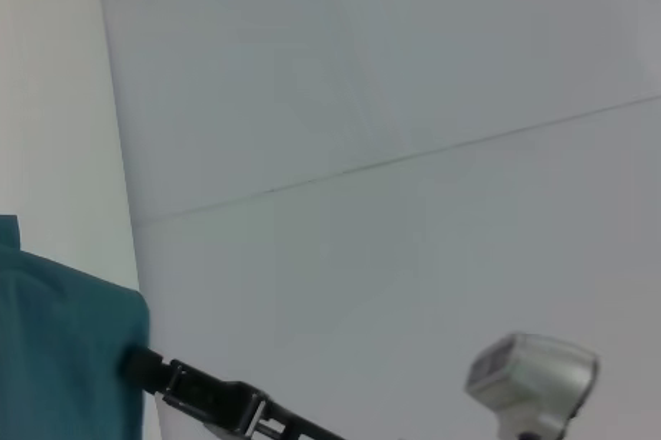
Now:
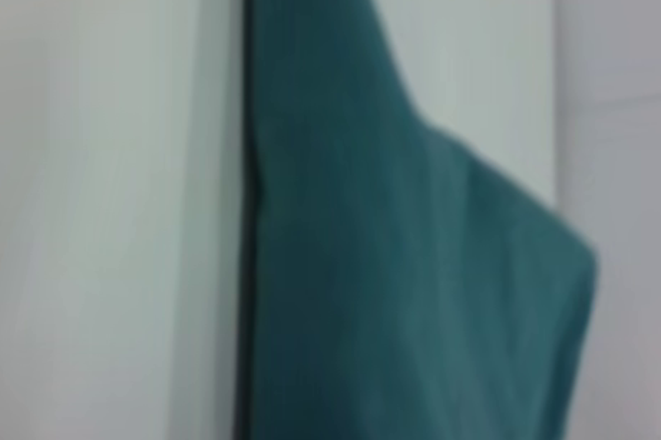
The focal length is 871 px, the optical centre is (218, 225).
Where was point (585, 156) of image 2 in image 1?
[174, 260]
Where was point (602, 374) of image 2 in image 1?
out of view
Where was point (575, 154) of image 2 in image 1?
[165, 258]
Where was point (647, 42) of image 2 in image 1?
[215, 149]
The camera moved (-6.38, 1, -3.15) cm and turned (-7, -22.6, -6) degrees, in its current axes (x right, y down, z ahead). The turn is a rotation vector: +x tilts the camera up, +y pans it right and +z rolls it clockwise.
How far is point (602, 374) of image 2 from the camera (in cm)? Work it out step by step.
In image 1: out of view, so can't triangulate
Depth by eye: about 85.4 cm
